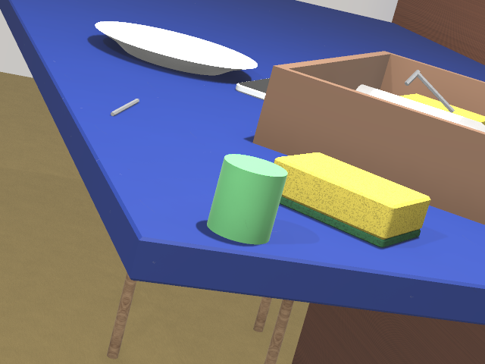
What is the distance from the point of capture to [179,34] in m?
1.43

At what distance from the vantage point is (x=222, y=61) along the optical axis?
137.8cm

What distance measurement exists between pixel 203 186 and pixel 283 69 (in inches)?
8.07

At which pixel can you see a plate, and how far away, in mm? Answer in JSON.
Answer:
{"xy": [175, 48], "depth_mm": 1401}

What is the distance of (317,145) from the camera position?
1.00 meters

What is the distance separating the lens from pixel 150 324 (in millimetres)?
2928

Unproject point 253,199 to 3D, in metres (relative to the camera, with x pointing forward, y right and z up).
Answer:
(0.722, 0.007, -0.011)

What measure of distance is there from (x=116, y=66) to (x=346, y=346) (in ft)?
5.12

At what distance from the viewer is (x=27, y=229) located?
3378 mm

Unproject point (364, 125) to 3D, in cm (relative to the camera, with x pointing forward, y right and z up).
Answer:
(97.8, 10.9, 5.0)

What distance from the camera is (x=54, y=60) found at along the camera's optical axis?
3.792 feet

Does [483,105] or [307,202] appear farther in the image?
[483,105]

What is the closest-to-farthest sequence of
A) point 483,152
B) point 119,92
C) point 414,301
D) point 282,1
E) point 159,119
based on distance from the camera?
point 414,301 → point 483,152 → point 159,119 → point 119,92 → point 282,1

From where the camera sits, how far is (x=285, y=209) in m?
0.83

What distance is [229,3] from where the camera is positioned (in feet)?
7.01

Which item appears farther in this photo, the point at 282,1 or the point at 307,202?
the point at 282,1

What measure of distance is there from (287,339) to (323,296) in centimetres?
235.9

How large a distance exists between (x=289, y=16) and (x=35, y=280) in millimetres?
1217
